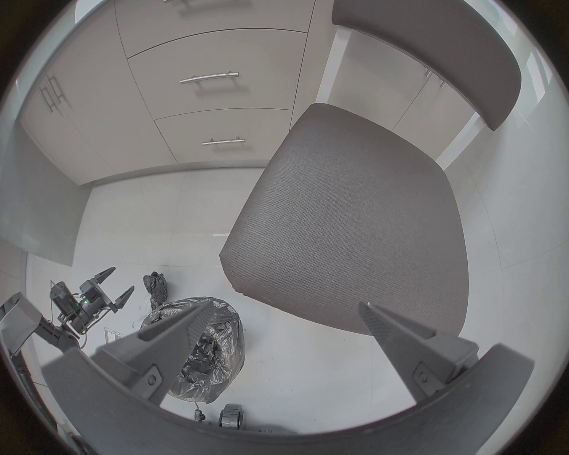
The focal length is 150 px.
1. Please tell me the depth of the spot at pixel [164, 211] as seen from the camera.
576 millimetres
2. The spot at pixel [153, 184] farther than the spot at pixel [371, 144] by?
396 millimetres
3. Find the depth of the spot at pixel [303, 128].
212 millimetres
4. In the actual world, the spot at pixel [164, 211] is how far from the spot at pixel [371, 144]?
777 millimetres
5. What is the direct line distance between the spot at pixel [328, 127] and the spot at pixel [303, 128]?
43 millimetres
6. What is the distance between the camera and the spot at pixel [337, 135]?
209 millimetres
7. The spot at pixel [337, 135] is how far from the spot at pixel [271, 188]?
147 millimetres
8. Does the spot at pixel [271, 188] fall at a range of less than 200 millimetres from the camera?
Yep
